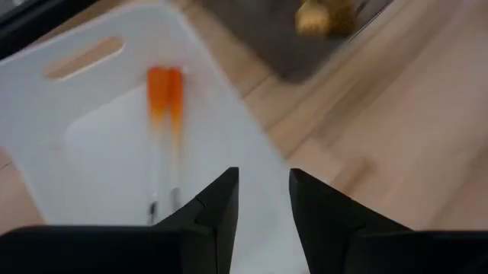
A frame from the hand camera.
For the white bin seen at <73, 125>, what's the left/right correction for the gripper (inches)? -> Left 6.3 inches.
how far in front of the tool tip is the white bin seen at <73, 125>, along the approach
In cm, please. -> 10.8 centimetres.
